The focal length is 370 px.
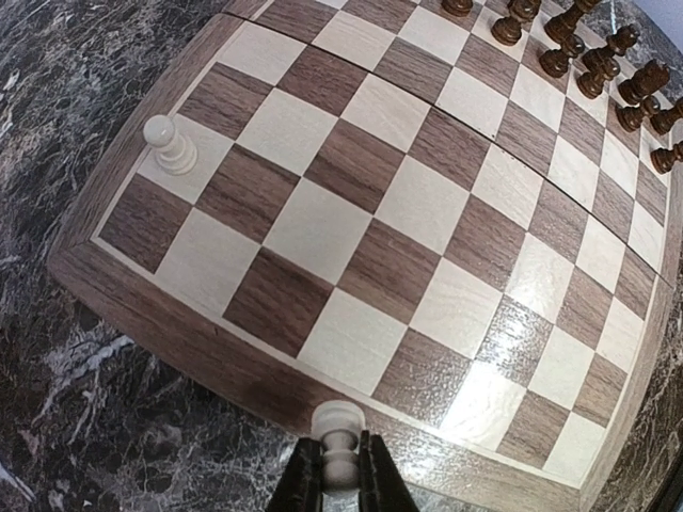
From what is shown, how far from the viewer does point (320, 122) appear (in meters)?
0.140

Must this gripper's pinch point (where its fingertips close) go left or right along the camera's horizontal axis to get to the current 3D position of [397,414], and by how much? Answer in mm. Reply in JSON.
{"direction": "right", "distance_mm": 22}

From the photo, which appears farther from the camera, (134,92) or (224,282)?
(134,92)

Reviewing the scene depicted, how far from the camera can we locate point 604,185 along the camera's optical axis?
0.491ft

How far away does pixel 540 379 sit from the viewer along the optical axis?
133 millimetres

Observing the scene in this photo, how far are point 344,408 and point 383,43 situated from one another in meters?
0.152

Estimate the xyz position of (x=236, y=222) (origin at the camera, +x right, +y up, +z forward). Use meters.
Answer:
(-0.035, 0.013, 0.131)

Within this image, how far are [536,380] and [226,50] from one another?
0.197 metres

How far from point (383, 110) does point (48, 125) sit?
18.3 centimetres

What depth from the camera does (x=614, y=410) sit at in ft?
0.438

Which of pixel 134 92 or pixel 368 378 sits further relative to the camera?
pixel 134 92

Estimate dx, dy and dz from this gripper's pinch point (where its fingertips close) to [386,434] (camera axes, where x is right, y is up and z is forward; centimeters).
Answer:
(1.8, -1.2, 3.3)

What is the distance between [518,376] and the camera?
0.434 feet

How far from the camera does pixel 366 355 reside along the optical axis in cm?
12.9

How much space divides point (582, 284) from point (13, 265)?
28.3 cm

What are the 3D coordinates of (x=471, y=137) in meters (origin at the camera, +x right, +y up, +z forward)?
(0.060, 0.052, 0.145)

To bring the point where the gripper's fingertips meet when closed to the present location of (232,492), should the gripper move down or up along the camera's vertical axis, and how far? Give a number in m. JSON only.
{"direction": "down", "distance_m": 0.053}

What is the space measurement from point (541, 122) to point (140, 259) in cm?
18.9

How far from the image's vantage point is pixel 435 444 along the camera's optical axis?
0.414 ft

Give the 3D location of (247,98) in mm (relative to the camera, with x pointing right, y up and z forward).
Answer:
(-35, 65, 139)

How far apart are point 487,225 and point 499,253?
12 millimetres

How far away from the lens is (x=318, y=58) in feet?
0.473

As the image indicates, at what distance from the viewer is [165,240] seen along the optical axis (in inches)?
5.05

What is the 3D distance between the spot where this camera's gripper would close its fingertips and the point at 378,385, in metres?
0.039
